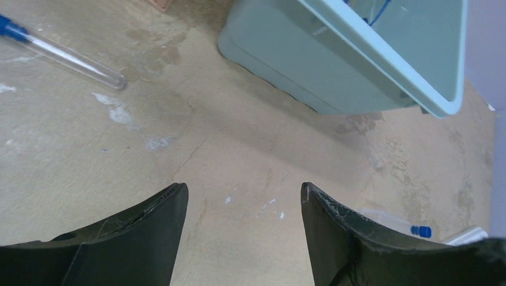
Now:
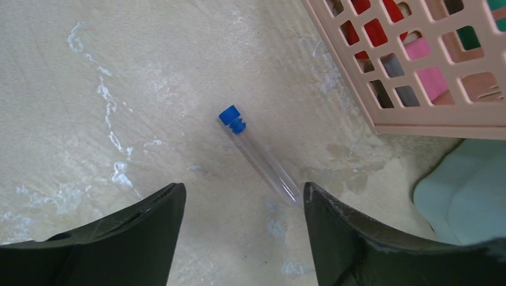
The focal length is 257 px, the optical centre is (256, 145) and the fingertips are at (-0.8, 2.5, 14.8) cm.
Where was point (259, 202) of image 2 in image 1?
[89, 99]
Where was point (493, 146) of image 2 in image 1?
out of view
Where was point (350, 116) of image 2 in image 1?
[133, 3]
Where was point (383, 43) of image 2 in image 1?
out of view
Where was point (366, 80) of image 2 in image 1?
out of view
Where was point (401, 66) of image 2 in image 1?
out of view
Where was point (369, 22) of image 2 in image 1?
out of view
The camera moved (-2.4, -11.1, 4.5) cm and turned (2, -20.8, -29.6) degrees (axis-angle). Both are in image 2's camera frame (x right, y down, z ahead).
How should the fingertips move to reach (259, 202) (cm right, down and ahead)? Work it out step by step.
In image 1: (89, 99)
Lens distortion: small
With the camera's turn undone = (89, 99) rotated by (-2, 20.8, 29.6) degrees = (232, 69)
Shift in y = 69 - 202 = -133 px
Pixels from centre = 69 - 145 = -76 px
Depth = (focal length * move down - pixels from centre * move ahead) / shift = (257 * (-11.1) - (-76) * 4.5) / (-133) = (-2852.7 - (-342)) / (-133) = -2510.7 / (-133) = 18.9 cm
Right of the camera = (x - centre x) * depth / focal length = (259 - 256) * 18.9 / 257 = 0.2 cm
Down from the camera = (y - centre y) * depth / focal length = (202 - 145) * 18.9 / 257 = 4.2 cm
Offset = (right, down, depth) - fingertips = (0.2, 4.2, 18.9) - (-0.8, 2.5, 14.8) = (1.0, 1.7, 4.1) cm
Would the fingertips close on that exact spot? no
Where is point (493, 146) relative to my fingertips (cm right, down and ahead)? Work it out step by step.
In image 1: out of view, so can't triangulate
Depth by eye: about 17.8 cm
Right of the camera: about 16.6 cm
Down from the camera: about 0.1 cm
Offset = (right, down, depth) - fingertips = (16.6, 0.1, 17.8) - (-0.8, 2.5, 14.8) = (17.4, -2.4, 3.0) cm
Would the fingertips close on that exact spot? no
